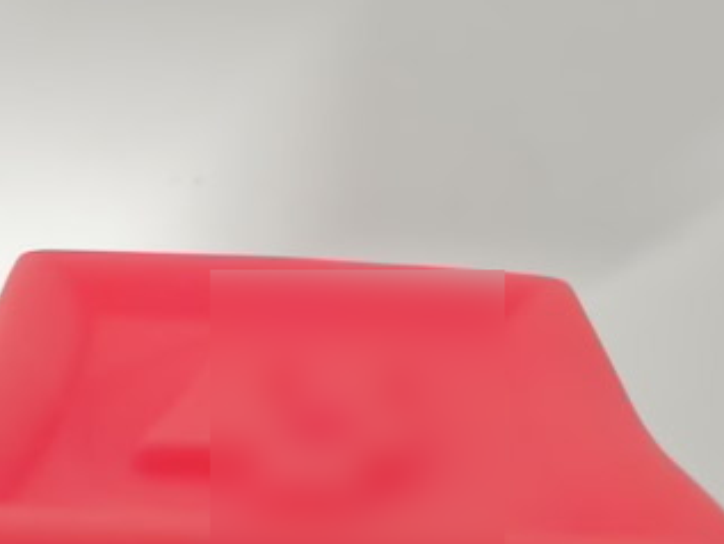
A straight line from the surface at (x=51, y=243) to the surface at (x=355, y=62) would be 5.8 centimetres long.
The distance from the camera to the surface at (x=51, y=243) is 19.0 centimetres.
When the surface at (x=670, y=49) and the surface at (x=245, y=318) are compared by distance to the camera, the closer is the surface at (x=245, y=318).
